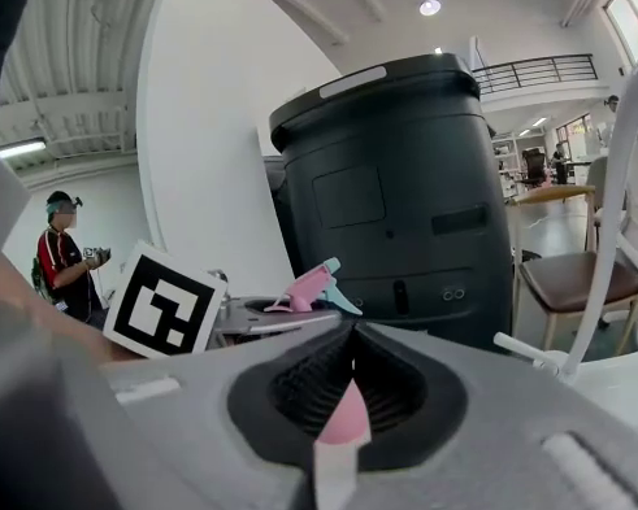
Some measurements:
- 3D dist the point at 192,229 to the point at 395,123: 0.424 m
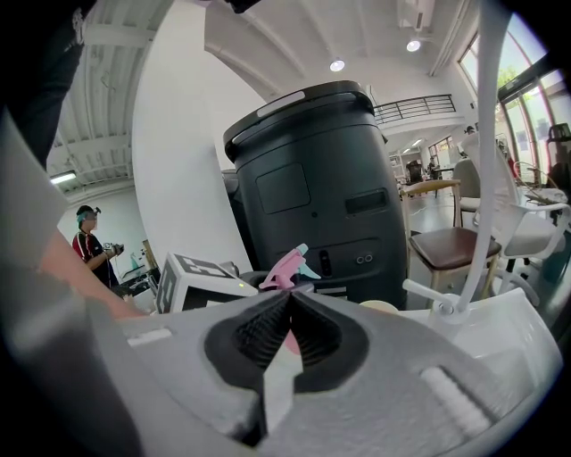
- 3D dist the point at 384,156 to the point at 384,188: 0.096 m
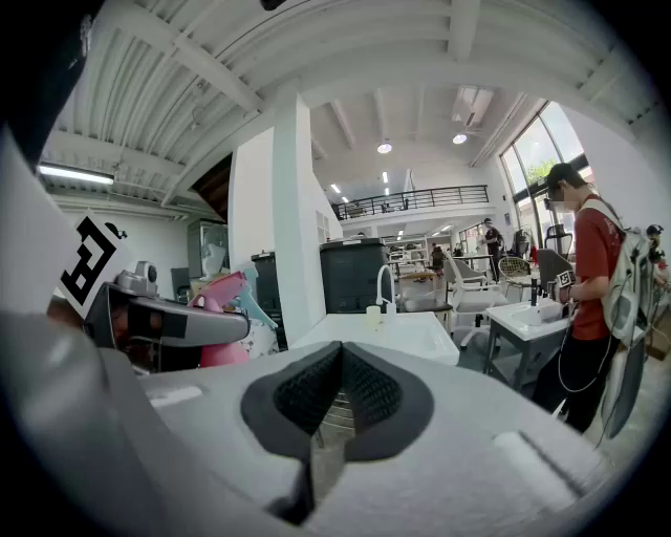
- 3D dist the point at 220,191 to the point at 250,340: 2.678 m
